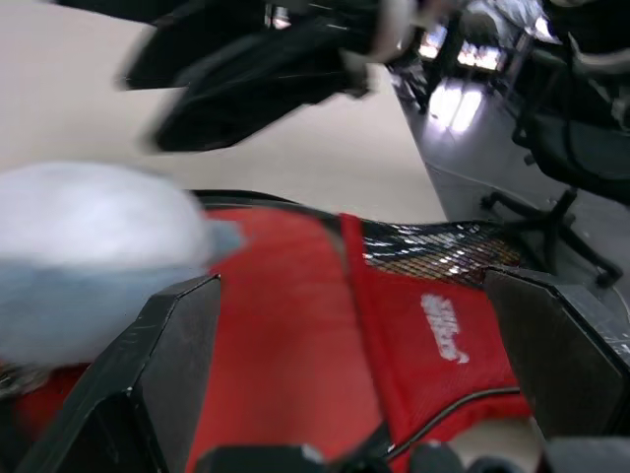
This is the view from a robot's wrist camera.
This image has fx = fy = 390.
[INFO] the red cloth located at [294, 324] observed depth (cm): 18.3
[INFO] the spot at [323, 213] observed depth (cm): 24.1
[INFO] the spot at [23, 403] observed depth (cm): 13.2
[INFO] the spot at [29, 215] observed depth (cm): 11.6
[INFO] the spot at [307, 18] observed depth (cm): 12.9
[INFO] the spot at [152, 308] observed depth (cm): 7.5
